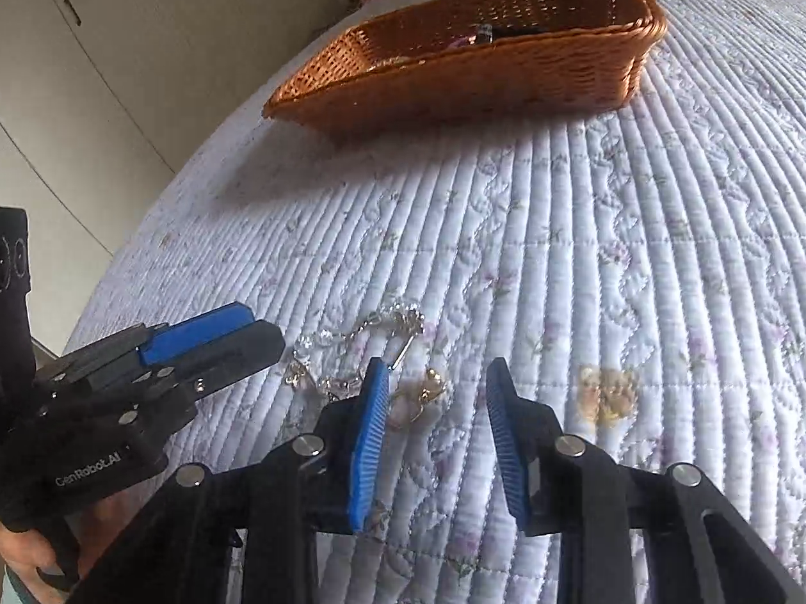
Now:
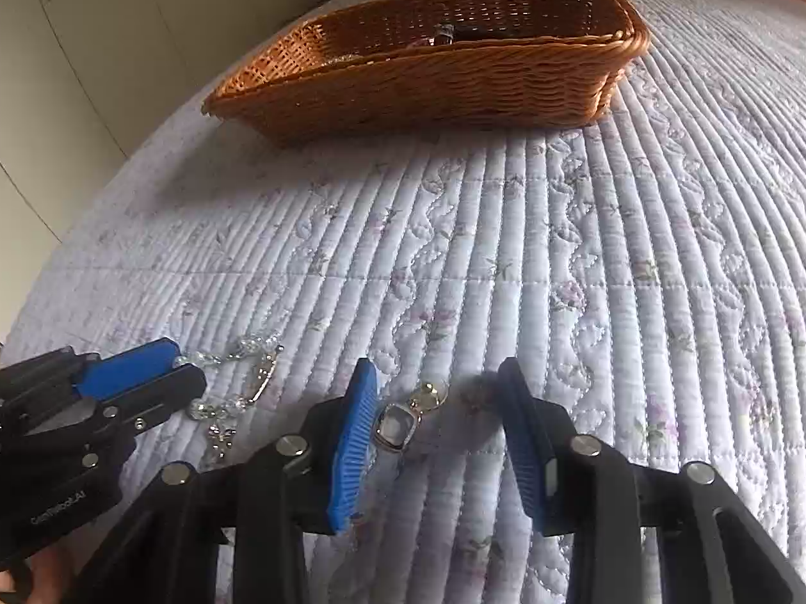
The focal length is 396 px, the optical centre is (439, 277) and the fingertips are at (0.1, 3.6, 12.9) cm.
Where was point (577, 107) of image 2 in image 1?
[609, 90]
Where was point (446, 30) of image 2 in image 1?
[485, 29]
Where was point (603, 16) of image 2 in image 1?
[625, 5]
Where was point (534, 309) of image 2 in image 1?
[586, 264]
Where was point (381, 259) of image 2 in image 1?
[447, 233]
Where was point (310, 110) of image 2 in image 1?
[365, 109]
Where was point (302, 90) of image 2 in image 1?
[357, 91]
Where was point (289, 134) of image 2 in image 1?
[345, 133]
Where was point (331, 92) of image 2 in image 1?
[383, 91]
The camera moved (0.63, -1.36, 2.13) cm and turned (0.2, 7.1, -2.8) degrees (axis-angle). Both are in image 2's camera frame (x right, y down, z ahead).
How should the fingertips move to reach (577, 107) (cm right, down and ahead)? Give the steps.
In image 1: (609, 90)
Lens distortion: too large to triangulate
Depth ≈ 18.7 cm
Right of the camera ≈ 7.3 cm
Down from the camera ≈ -9.0 cm
From the fingertips = (right, down, depth) - fingertips = (7.3, -9.0, 18.7) - (0.1, 3.6, 12.9) = (7.2, -12.6, 5.8) cm
Would closing now pinch that exact spot? no
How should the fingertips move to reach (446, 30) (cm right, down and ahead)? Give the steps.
In image 1: (485, 29)
Lens distortion: too large to triangulate
Depth ≈ 19.7 cm
Right of the camera ≈ 0.4 cm
Down from the camera ≈ -14.3 cm
From the fingertips = (right, down, depth) - fingertips = (0.4, -14.3, 19.7) - (0.1, 3.6, 12.9) = (0.3, -17.9, 6.8) cm
Would closing now pinch that exact spot? no
